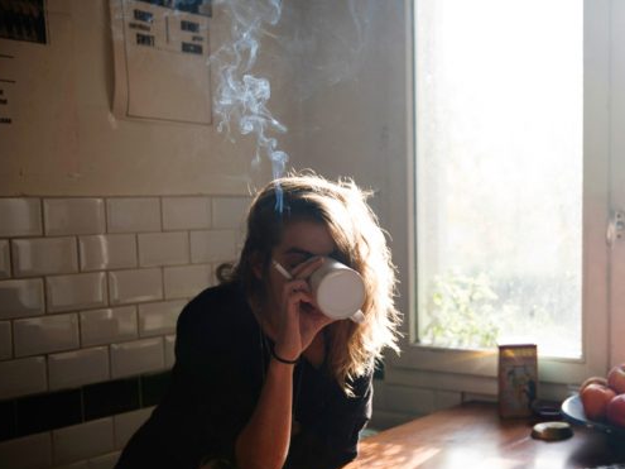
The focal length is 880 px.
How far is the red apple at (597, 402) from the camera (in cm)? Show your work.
Opposite edges: (596, 382), (596, 421)
Real span ~ 9.1 cm
Apparent span = 421 - 382 = 39 px
Depth = focal length * real span / apparent span = 880 * 9.1 / 39 = 205.3 cm
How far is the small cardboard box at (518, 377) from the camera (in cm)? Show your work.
Opposite edges: (519, 343), (519, 419)
Real span ~ 20.1 cm
Apparent span = 419 - 343 = 76 px
Depth = focal length * real span / apparent span = 880 * 20.1 / 76 = 232.7 cm
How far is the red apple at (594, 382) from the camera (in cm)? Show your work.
Opposite edges: (578, 389), (607, 381)
Real span ~ 7.5 cm
Apparent span = sqrt((607 - 578)**2 + (389 - 381)**2) = 30 px
Depth = focal length * real span / apparent span = 880 * 7.5 / 30 = 220.0 cm
